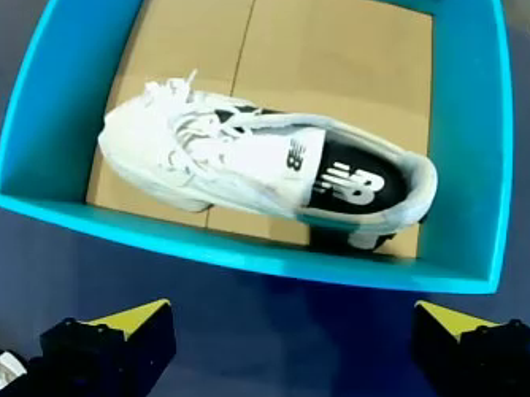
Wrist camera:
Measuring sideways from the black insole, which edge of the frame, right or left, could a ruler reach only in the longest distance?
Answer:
Left.
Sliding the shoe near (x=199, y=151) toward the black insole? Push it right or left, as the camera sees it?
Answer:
Right.
